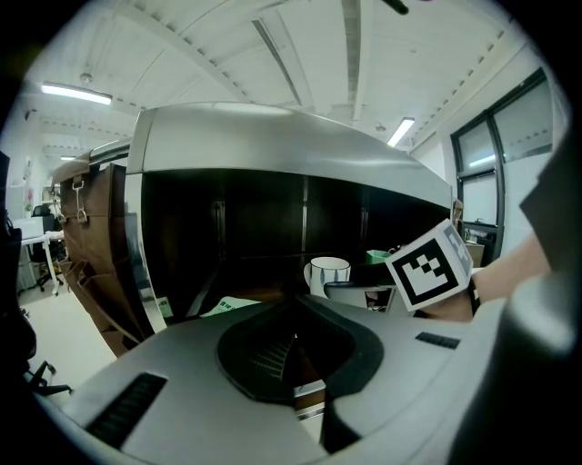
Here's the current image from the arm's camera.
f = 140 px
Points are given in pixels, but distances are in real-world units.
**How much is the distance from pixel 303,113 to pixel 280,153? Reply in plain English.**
Going straight from pixel 303,113 to pixel 280,153 covers 5.9 centimeters.

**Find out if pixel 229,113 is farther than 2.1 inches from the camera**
Yes.

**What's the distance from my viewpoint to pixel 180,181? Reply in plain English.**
In camera coordinates, pixel 180,181 has a depth of 14.3 centimeters.

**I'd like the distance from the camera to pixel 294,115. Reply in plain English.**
In camera coordinates, pixel 294,115 has a depth of 12.6 centimeters.

